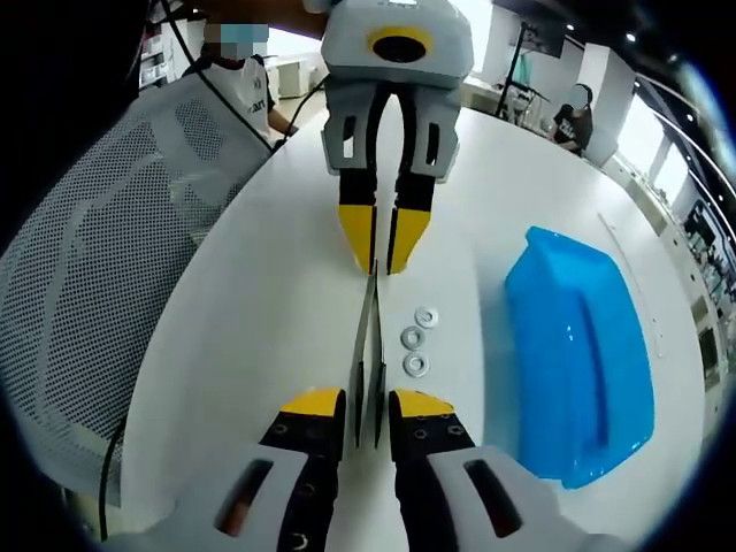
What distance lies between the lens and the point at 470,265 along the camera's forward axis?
7.29 inches

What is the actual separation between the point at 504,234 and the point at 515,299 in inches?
3.43

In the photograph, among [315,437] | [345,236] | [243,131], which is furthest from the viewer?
[243,131]

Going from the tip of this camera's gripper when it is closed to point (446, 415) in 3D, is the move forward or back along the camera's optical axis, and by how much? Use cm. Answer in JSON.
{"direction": "back", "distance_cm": 4.7}

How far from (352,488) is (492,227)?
0.798 feet

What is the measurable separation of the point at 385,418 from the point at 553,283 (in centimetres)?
12.2

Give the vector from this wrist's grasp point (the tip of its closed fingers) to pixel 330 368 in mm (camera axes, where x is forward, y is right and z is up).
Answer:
(6, -27, 12)

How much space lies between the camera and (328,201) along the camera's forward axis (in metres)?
0.22

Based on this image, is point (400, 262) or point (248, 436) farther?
point (400, 262)

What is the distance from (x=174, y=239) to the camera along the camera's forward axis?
0.574 ft

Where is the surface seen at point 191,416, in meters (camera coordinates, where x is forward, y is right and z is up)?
(0.100, -0.108, -0.082)

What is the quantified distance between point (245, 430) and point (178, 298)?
0.371 ft

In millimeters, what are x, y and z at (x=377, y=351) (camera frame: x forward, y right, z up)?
(140, 4, -41)

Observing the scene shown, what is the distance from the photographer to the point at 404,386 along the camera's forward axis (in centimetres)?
12.8

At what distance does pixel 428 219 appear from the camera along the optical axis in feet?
0.46

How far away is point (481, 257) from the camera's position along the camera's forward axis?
0.19 meters

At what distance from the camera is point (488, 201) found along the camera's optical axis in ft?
0.80

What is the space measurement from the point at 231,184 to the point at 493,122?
2.207 ft

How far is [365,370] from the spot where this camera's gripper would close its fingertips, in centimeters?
1.5

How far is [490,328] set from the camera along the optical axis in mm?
153

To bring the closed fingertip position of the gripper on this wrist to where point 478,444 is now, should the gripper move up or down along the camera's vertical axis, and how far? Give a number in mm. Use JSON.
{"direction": "down", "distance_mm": 33}

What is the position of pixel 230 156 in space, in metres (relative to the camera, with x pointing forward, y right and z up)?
(0.220, -0.161, 0.144)

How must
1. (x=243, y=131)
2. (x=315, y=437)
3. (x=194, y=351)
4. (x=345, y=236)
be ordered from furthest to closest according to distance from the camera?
(x=243, y=131) → (x=345, y=236) → (x=194, y=351) → (x=315, y=437)

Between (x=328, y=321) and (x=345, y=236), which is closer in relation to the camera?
(x=328, y=321)

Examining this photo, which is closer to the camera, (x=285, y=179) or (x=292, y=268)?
(x=292, y=268)

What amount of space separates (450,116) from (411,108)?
2.4 cm

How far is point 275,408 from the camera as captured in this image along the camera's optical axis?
0.374 ft
